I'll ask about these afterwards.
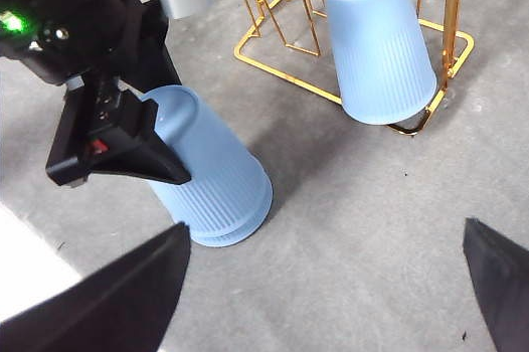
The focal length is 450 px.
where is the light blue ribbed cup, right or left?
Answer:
right
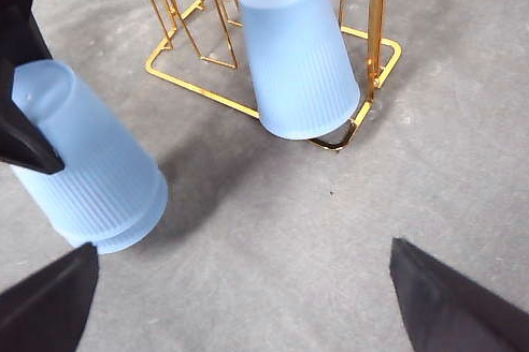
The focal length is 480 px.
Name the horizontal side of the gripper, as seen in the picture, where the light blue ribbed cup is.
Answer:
left
